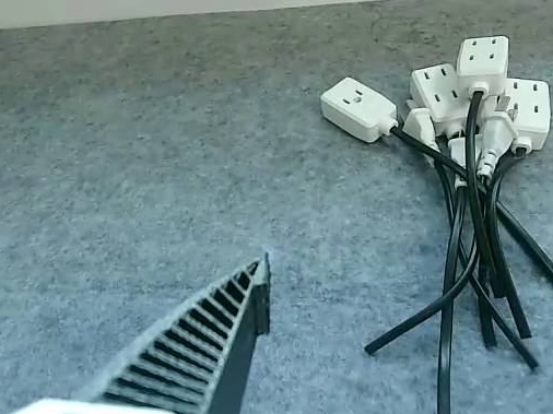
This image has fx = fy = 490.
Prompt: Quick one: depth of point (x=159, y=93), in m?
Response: 0.401 m.

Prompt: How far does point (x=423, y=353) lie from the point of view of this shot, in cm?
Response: 24.1 cm.

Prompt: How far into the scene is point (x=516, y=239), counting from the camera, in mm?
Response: 270 mm.

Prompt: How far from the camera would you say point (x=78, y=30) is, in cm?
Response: 48.2 cm.

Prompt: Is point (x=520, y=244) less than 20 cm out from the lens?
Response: No.

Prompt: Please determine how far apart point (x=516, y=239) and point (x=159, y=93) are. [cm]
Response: 28.4 cm.

